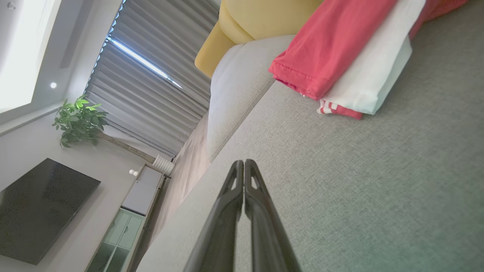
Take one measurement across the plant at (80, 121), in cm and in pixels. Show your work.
Physical span ~ 78.6 cm
Endpoints: (67, 147), (90, 103)
Span in pixels = sqrt((90 - 67)**2 + (147 - 103)**2) = 50 px
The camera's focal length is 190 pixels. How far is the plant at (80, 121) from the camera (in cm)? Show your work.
Distance from the camera = focal length * physical span / span in pixels = 190 * 78.6 / 50 = 298.7 cm
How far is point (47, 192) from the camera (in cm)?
205.8
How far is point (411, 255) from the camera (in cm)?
10.6
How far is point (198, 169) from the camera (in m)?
2.02
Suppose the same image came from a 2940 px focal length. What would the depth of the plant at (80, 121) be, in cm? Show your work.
Distance from the camera = focal length * physical span / span in pixels = 2940 * 78.6 / 50 = 4621.7 cm
